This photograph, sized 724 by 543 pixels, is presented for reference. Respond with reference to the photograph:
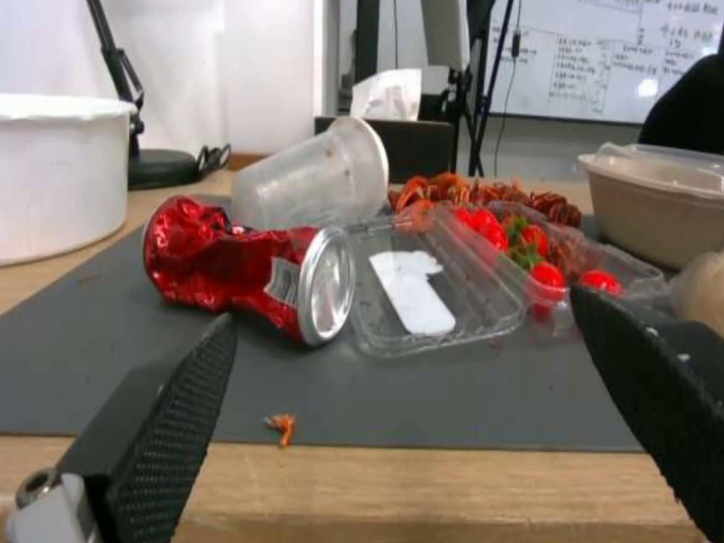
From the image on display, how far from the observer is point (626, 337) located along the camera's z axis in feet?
0.308

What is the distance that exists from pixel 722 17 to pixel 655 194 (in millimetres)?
2871

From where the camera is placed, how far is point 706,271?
0.272 m

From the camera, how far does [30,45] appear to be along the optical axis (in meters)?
0.693

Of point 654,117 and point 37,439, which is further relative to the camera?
point 654,117

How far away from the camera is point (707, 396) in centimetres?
7.1

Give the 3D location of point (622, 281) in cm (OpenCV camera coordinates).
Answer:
(18.2, 0.6, 27.9)

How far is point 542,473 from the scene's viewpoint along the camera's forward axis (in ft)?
0.544

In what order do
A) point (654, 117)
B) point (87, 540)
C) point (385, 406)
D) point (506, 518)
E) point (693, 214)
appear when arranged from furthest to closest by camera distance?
point (654, 117), point (693, 214), point (385, 406), point (506, 518), point (87, 540)

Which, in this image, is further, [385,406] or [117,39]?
[117,39]

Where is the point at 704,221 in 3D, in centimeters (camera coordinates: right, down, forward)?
(29.6, -3.2, 34.3)

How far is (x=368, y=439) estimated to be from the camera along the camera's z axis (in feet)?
0.583

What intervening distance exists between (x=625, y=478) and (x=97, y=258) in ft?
1.253

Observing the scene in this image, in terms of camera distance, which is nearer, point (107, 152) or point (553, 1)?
point (107, 152)

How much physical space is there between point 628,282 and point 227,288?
0.269 metres

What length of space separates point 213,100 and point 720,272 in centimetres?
72.3

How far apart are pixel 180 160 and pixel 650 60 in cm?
277.9

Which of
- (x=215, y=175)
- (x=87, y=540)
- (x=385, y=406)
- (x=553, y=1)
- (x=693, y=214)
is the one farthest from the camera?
(x=553, y=1)

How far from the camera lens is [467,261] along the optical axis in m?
0.318

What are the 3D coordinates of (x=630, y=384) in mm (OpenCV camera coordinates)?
(63, 20, 93)

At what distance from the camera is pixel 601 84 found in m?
2.394

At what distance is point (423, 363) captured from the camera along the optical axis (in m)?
0.229

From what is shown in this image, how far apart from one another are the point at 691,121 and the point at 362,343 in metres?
1.837
